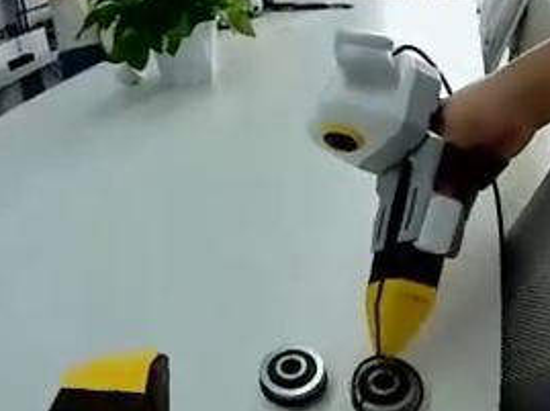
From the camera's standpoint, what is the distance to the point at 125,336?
1.096ft

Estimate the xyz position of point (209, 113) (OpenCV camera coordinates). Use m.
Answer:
(-0.117, -0.155, 0.734)

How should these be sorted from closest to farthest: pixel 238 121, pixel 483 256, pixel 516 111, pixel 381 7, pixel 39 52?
pixel 516 111 → pixel 483 256 → pixel 238 121 → pixel 381 7 → pixel 39 52

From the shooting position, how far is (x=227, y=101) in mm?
775

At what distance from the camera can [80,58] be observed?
151.9cm

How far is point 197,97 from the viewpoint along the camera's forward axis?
0.825m

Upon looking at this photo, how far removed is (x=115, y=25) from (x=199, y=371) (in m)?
0.755

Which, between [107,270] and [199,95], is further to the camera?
[199,95]

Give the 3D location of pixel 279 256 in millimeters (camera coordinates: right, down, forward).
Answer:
(3, 46, 390)

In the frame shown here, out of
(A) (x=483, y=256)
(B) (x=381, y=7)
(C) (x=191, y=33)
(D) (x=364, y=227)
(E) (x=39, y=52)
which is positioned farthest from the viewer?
(E) (x=39, y=52)

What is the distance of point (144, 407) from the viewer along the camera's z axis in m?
0.089

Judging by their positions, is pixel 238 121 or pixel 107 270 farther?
pixel 238 121

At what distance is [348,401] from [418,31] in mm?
1070

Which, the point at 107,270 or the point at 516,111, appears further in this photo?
the point at 107,270

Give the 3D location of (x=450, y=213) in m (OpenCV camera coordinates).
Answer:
(0.097, 0.006, 0.227)

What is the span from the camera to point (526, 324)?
288 mm

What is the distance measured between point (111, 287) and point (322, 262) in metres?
0.201

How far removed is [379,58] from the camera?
0.786ft

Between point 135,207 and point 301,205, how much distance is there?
203 millimetres

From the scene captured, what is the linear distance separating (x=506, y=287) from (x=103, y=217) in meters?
0.442

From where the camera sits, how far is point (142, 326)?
342 mm

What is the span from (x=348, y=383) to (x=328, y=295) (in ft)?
0.296

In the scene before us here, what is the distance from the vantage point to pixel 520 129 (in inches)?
10.25
